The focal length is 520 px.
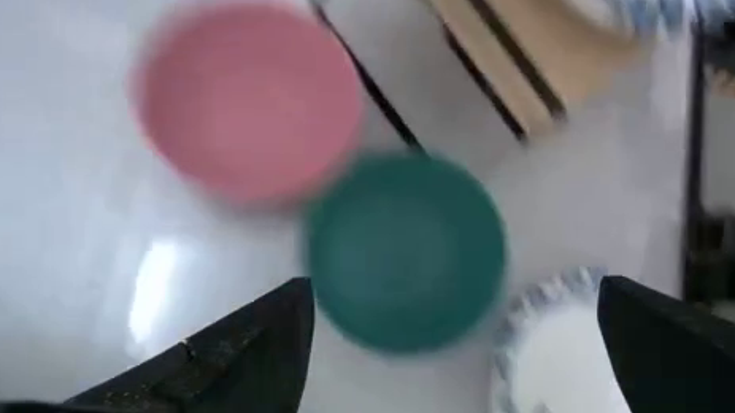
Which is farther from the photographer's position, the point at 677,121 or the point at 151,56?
the point at 677,121

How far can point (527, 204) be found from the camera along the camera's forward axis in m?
0.482

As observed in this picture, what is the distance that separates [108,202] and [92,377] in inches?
5.00

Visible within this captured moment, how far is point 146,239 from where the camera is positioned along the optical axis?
0.406 meters

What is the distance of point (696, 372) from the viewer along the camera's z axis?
0.071m

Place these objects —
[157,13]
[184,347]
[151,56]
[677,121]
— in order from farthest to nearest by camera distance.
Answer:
[677,121] → [157,13] → [151,56] → [184,347]

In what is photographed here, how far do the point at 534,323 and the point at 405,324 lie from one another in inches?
4.69

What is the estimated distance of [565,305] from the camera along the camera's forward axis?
43.8 cm

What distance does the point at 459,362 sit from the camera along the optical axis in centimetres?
42.6

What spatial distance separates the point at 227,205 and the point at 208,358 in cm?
36.8

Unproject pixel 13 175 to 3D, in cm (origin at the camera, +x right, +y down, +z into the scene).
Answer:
(-25.9, -2.3, 39.8)

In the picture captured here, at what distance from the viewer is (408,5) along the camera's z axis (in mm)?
501

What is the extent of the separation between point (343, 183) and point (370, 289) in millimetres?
91

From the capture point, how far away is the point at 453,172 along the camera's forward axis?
1.278 feet

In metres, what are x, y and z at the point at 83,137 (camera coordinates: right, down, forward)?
(-0.218, -0.053, 0.414)

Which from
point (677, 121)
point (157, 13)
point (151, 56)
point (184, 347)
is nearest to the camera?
point (184, 347)

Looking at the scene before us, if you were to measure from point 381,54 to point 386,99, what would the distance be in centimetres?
4.5

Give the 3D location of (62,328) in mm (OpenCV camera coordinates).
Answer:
(-215, 86, 380)

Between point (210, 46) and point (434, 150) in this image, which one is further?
point (434, 150)

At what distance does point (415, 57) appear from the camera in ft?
1.609

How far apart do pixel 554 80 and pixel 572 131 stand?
20.6 centimetres

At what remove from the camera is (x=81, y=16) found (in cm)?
43.7
